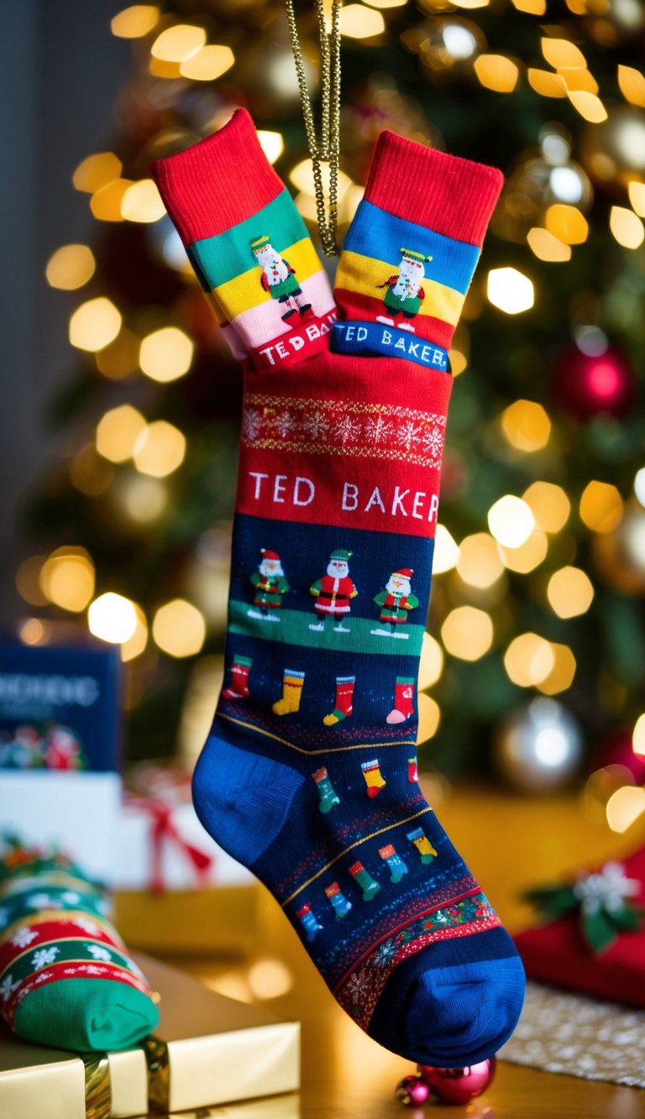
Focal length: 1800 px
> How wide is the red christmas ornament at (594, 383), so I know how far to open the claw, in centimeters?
about 6.1 centimeters
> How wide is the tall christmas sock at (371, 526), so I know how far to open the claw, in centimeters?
about 8.6 centimeters
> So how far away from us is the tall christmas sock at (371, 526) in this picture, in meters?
about 0.789 meters
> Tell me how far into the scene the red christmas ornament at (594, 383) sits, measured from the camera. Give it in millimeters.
about 1351 millimeters
